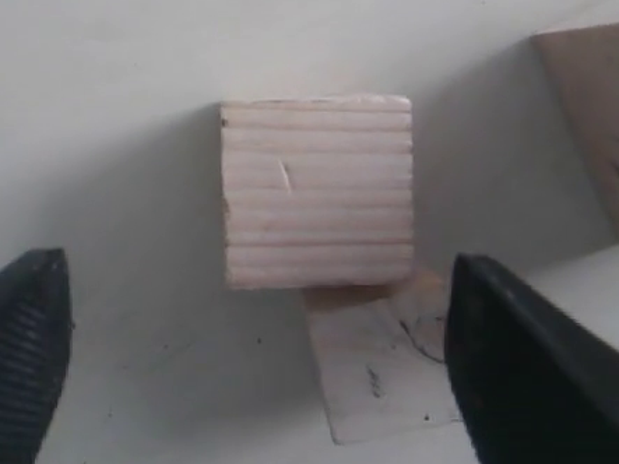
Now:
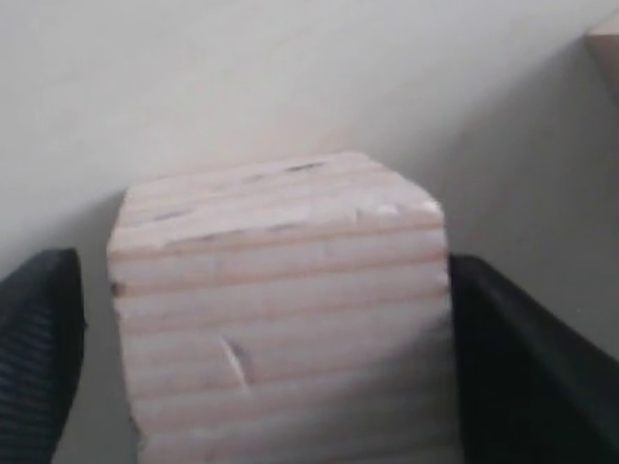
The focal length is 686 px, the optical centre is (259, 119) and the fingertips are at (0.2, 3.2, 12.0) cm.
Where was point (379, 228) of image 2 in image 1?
[373, 109]
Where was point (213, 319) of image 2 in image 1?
[276, 148]
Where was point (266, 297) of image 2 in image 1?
[307, 139]
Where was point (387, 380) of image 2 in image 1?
[372, 198]
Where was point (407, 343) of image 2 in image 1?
[386, 178]
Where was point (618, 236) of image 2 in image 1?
[546, 179]
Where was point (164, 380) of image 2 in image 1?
[245, 179]
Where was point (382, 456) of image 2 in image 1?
[367, 243]
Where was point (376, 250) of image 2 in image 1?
[371, 121]
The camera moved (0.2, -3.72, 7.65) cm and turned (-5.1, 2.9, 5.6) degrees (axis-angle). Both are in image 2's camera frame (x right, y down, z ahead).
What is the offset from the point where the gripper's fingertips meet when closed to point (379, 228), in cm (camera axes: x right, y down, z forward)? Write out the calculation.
In image 1: (373, 109)
Lens distortion: small
With the camera's turn undone = (373, 109) rotated by (5.1, -2.9, -5.6) degrees = (334, 39)
Disparity in y = 39 − 228 = -189 px
Pixels from centre = 39 − 119 = -80 px
Depth = (focal length × move down − pixels from centre × move ahead) ÷ disparity = (686 × (-3.72) − (-80) × 7.65) ÷ (-189) = (-2551.92 − (-612)) ÷ (-189) = -1939.92 ÷ (-189) = 10.3 cm
Right of the camera = (x − centre x) × depth ÷ focal length = (379 − 259) × 10.3 ÷ 686 = 1.8 cm
Down from the camera = (y − centre y) × depth ÷ focal length = (228 − 119) × 10.3 ÷ 686 = 1.6 cm
From the fingertips = (right, down, depth) − fingertips = (1.8, 1.6, 10.3) − (0.2, 3.2, 12.0) = (1.6, -1.6, -1.7) cm
If I closed now, would that point be between the fingertips? no
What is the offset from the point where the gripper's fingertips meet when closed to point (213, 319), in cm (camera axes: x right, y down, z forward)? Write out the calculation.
In image 1: (276, 148)
Lens distortion: small
With the camera's turn undone = (276, 148) rotated by (5.1, -2.9, -5.6) degrees = (241, 87)
Disparity in y = 87 − 319 = -232 px
Pixels from centre = 87 − 119 = -32 px
Depth = (focal length × move down − pixels from centre × move ahead) ÷ disparity = (686 × (-3.72) − (-32) × 7.65) ÷ (-232) = (-2551.92 − (-244.8)) ÷ (-232) = -2307.12 ÷ (-232) = 9.9 cm
Right of the camera = (x − centre x) × depth ÷ focal length = (213 − 259) × 9.9 ÷ 686 = -0.7 cm
Down from the camera = (y − centre y) × depth ÷ focal length = (319 − 119) × 9.9 ÷ 686 = 2.9 cm
From the fingertips = (right, down, depth) − fingertips = (-0.7, 2.9, 9.9) − (0.2, 3.2, 12.0) = (-0.9, -0.3, -2.1) cm
If I closed now, would that point be between the fingertips? maybe
